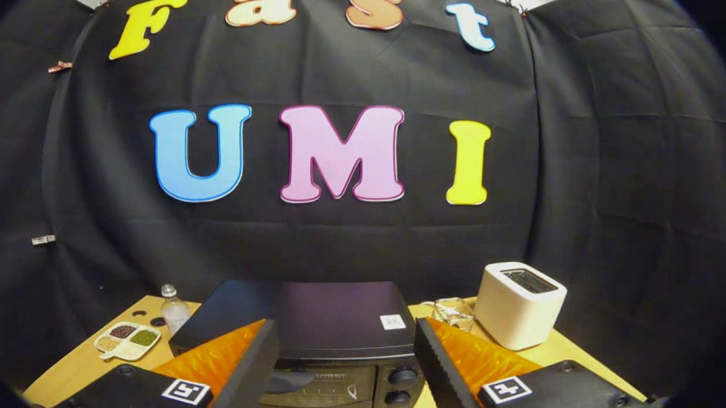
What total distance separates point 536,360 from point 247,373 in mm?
593

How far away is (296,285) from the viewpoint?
47.3 cm

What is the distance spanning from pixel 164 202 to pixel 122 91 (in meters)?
0.487

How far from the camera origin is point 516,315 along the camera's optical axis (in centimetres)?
47.1

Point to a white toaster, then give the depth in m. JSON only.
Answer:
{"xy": [519, 304], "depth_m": 0.466}

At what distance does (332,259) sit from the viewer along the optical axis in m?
0.835

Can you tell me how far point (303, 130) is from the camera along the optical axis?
0.782 metres

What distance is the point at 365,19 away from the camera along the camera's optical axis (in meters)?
0.782

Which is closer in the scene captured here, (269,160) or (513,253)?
(269,160)

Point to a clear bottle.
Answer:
[176,307]

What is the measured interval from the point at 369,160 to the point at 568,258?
0.876 meters

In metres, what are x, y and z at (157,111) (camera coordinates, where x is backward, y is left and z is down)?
(-0.669, 0.628, -0.334)

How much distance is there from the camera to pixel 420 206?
876 mm

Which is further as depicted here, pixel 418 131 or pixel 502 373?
pixel 418 131

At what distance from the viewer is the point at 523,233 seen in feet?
3.224

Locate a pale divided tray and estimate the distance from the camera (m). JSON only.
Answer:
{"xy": [127, 340], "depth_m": 0.401}

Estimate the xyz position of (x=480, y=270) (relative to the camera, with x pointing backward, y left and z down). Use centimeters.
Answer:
(-94.6, -42.7, 27.3)

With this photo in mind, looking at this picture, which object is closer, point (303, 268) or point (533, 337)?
point (533, 337)

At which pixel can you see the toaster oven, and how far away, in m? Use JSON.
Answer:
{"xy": [320, 355], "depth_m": 0.279}

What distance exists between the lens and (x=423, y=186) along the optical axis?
874 mm

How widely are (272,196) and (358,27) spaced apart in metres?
0.702
